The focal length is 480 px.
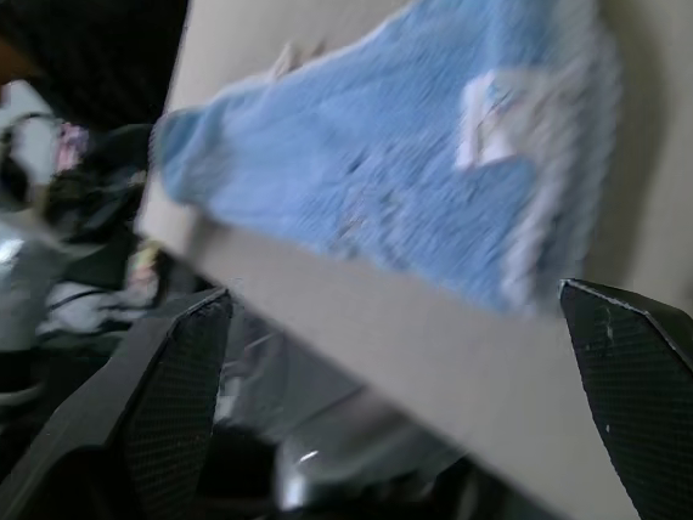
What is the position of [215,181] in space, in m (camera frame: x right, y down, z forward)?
(-0.091, -0.055, 0.335)

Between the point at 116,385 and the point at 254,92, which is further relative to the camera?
the point at 254,92

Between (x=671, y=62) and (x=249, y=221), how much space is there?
230 millimetres

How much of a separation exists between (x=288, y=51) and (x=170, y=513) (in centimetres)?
29.3

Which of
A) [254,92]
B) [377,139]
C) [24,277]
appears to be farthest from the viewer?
[24,277]

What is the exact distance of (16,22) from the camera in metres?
0.863

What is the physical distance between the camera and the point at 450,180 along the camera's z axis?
0.143 metres

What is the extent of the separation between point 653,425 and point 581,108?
8.1cm

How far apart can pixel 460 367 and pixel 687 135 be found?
85 mm

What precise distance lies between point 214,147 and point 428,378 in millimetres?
240

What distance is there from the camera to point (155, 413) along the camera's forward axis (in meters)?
0.064

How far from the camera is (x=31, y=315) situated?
0.424m

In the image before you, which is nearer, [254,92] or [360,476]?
[254,92]

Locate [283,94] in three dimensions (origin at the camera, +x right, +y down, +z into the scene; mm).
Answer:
(-33, -88, 254)

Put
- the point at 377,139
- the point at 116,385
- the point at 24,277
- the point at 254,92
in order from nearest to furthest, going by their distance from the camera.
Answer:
the point at 116,385 → the point at 377,139 → the point at 254,92 → the point at 24,277

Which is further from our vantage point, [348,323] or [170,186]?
[170,186]

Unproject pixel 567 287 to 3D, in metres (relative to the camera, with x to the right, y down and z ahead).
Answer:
(0.044, 0.005, 0.095)

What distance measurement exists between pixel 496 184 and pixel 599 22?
0.049 m

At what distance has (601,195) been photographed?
4.57 inches

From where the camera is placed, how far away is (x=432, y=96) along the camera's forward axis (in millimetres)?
161

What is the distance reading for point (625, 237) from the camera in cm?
11.1

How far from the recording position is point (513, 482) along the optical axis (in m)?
0.128

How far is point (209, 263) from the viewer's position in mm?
381
